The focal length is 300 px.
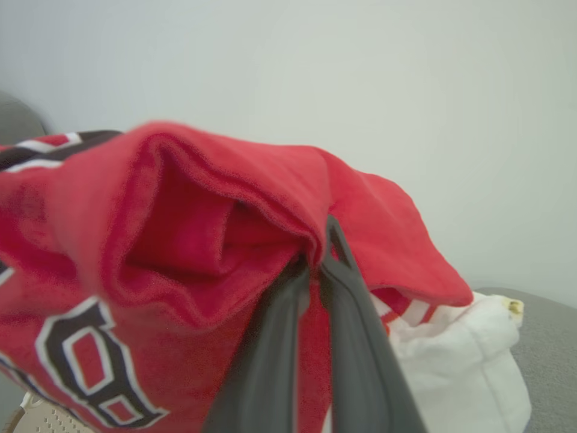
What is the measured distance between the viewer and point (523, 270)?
18.64 inches

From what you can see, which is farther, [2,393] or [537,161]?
[2,393]

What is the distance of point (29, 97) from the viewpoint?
3.169ft

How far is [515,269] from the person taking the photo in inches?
18.80

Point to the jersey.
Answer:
[154,228]

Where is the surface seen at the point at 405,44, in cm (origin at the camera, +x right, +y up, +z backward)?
(17.5, 25.8, -42.9)

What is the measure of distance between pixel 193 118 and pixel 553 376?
742mm

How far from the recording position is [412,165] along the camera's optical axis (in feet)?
1.62

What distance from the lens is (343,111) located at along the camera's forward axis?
51.4 centimetres

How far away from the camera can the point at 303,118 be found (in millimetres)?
555

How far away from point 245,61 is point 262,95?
0.07 m

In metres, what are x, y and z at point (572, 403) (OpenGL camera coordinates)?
(0.268, -0.177, -0.256)

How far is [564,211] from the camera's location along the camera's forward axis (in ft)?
1.35

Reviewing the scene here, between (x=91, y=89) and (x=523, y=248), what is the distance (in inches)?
41.76

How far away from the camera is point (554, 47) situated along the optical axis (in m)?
0.35

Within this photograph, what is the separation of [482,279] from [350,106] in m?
0.39

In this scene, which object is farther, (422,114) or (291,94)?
(291,94)

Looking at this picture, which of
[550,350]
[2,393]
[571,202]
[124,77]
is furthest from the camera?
[124,77]
